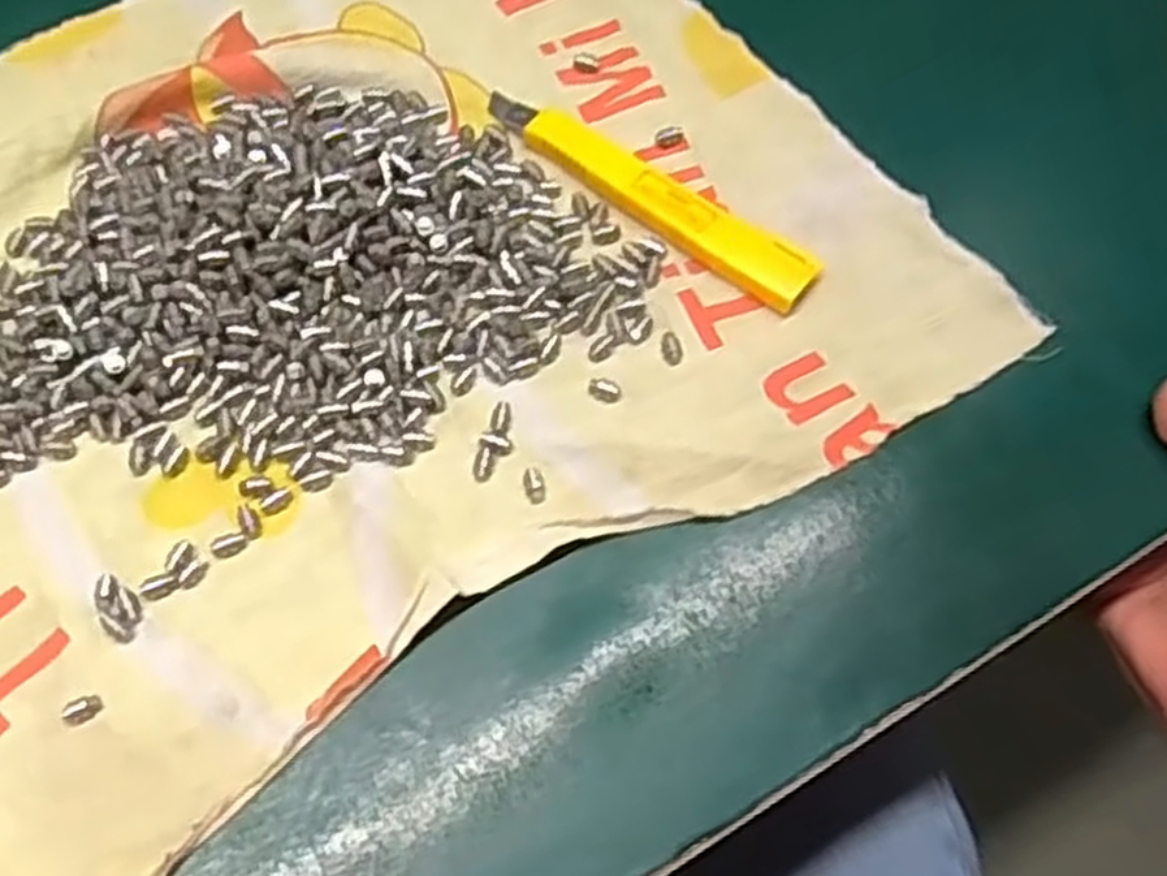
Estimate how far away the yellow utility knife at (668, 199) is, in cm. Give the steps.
Edge pixels: (490, 95), (805, 291)
Physical size across the view ≈ 13.0 cm
Apparent size = √((805 - 490)² + (291 - 95)²) = 371 px
Focal length ≈ 1040 px
Depth = focal length × physical size / apparent size = 1040 × 13.0 / 371 = 36.4 cm
